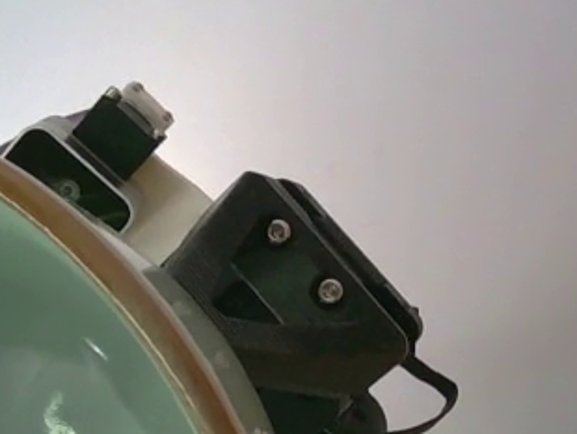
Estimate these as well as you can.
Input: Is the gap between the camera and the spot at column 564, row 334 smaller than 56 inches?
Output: Yes
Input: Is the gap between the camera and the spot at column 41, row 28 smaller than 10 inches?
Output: No
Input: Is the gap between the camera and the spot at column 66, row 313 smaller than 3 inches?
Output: No
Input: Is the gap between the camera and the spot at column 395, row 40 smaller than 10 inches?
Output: No
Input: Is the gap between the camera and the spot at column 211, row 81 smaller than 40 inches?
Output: Yes
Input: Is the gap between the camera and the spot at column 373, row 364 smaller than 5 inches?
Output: No
